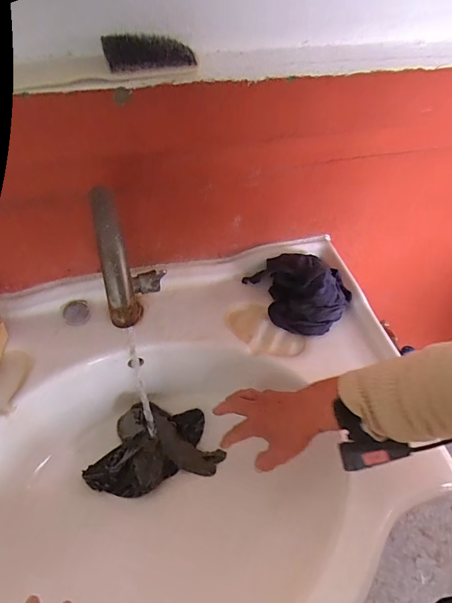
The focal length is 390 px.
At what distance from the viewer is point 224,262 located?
615 mm

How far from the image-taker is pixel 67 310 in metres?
0.556

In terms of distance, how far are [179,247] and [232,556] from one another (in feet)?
1.372

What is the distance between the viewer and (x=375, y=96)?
41.5 cm

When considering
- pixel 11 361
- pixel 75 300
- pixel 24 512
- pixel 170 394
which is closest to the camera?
pixel 24 512

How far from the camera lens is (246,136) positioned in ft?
1.444

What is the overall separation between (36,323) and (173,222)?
0.238 meters

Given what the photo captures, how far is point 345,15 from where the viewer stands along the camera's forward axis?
0.370 m

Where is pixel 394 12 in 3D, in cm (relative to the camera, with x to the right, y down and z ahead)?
(16.4, -28.1, 37.7)

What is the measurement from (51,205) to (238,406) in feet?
1.128

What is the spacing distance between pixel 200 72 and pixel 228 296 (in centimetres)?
31.6

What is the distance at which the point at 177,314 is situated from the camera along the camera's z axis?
0.574m

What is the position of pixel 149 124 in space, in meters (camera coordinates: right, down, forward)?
(-0.079, -0.182, 0.397)

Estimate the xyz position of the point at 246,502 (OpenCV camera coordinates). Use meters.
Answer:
(0.028, 0.272, 0.524)

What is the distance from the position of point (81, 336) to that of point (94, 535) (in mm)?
253

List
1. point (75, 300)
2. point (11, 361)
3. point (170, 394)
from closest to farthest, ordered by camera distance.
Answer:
1. point (11, 361)
2. point (75, 300)
3. point (170, 394)

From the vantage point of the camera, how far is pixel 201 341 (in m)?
0.556

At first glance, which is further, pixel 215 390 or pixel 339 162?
pixel 215 390

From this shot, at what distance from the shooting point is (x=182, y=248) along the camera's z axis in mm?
587

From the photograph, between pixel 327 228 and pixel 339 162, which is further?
pixel 327 228

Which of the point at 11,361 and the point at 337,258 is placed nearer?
the point at 11,361

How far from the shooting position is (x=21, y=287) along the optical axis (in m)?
0.545

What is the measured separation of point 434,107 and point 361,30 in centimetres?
13.0
